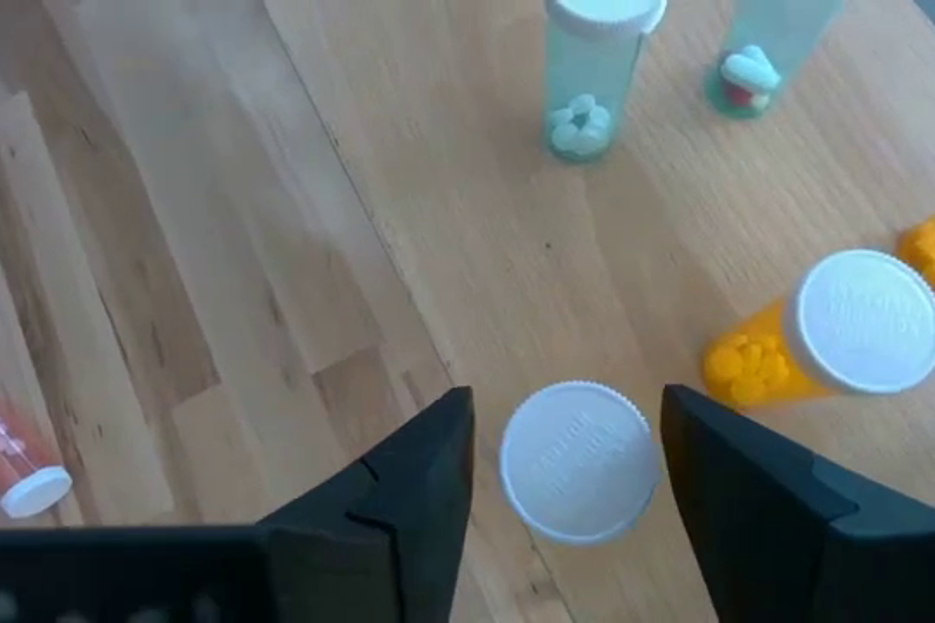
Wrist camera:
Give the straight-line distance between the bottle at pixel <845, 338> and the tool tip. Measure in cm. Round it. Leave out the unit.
5
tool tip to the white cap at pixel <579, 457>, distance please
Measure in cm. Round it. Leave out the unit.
2
